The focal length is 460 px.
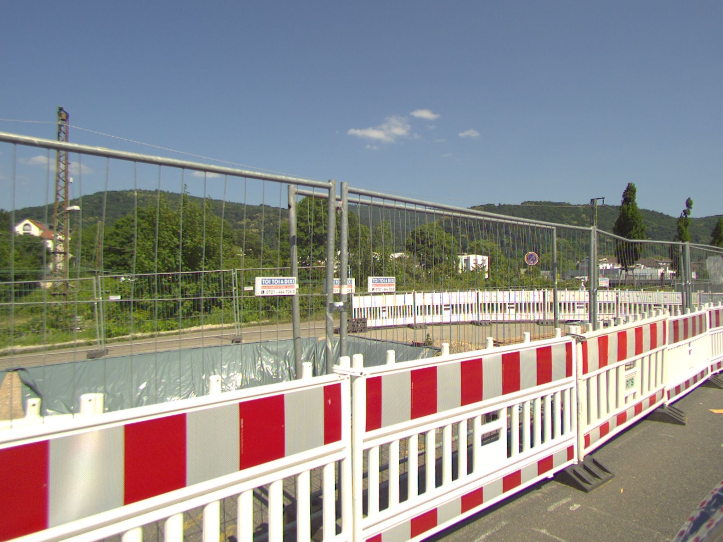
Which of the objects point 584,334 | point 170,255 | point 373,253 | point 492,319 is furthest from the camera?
point 373,253

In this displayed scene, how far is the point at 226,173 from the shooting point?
2186 mm

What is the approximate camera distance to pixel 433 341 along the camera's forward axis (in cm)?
1040

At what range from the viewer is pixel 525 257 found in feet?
69.8

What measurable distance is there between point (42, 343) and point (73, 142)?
16.8 metres

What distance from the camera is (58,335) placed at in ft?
51.6

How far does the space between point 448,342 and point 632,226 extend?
18359 mm

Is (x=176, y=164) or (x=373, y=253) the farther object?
(x=373, y=253)

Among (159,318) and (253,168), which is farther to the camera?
(159,318)

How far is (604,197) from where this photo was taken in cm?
4643

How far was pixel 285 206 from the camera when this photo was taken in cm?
237

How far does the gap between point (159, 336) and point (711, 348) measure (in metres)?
14.9

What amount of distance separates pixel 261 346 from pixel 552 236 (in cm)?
901

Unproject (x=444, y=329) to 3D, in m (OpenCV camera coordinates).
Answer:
(2.47, 1.67, 13.59)

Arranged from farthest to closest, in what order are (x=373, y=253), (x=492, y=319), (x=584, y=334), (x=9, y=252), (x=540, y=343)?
(x=9, y=252) > (x=373, y=253) > (x=492, y=319) > (x=584, y=334) > (x=540, y=343)

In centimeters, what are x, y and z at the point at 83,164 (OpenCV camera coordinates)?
(-110, -41, 180)

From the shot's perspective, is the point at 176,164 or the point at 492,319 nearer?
the point at 176,164

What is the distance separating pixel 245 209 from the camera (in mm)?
2282

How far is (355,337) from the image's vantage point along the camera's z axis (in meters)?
12.5

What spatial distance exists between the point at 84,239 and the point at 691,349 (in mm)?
6452

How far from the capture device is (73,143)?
5.70ft

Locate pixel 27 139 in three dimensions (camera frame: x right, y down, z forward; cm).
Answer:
(-122, -46, 165)

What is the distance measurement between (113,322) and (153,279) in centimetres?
223
